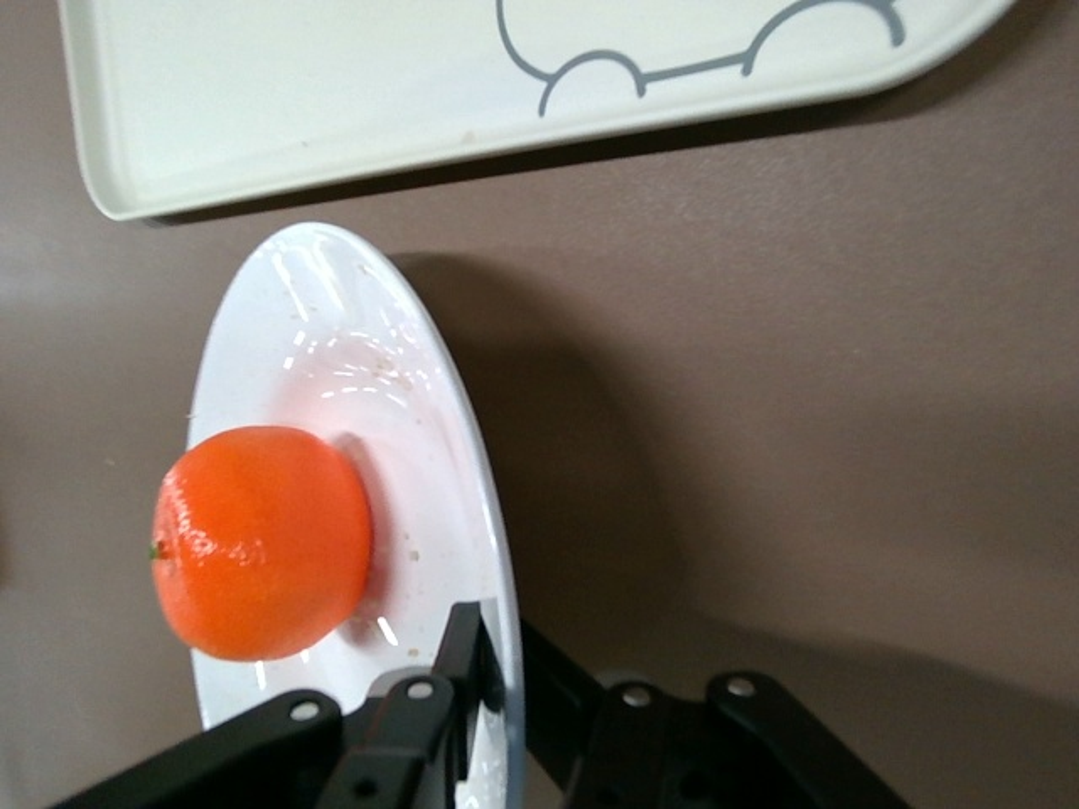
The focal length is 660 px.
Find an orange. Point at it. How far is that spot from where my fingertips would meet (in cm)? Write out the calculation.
Where the fingertips would meet: at (500, 644), depth ≈ 16.4 cm
Orange: at (260, 555), depth ≈ 18.0 cm
Ahead = object depth − fingertip depth = 18.0 − 16.4 = 1.6 cm
Right of the fingertips ≈ -6.8 cm
Down from the fingertips ≈ -1.9 cm
Straight-line distance = √(ahead² + right² + down²) = √(1.6² + (-6.8)² + (-1.9)²) = 7.2 cm
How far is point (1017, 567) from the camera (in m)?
0.133
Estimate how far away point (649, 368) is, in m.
0.173
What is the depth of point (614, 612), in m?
0.188
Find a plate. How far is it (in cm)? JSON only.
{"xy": [324, 344], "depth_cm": 20.4}
